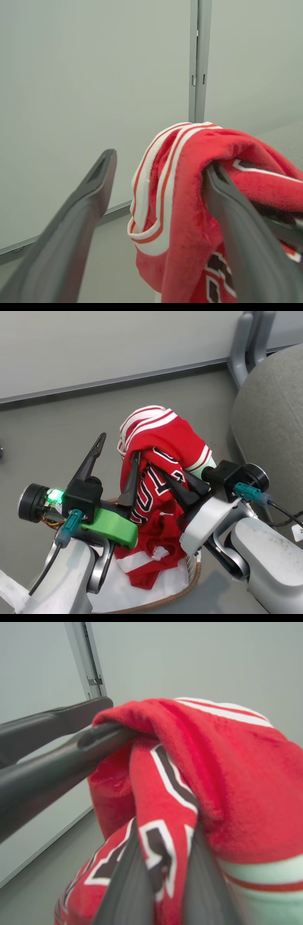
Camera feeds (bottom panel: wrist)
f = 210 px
| est. distance the spot at pixel (156,675) to the spot at pixel (218,677) (mm) | 189 |
| dist the spot at pixel (89,685) to the spot at pixel (51,681) (mm) | 172 |
| distance camera to the spot at pixel (139,856) (mm) | 69 |
| more distant: the spot at pixel (156,675) or the spot at pixel (218,677) | spot at pixel (156,675) |
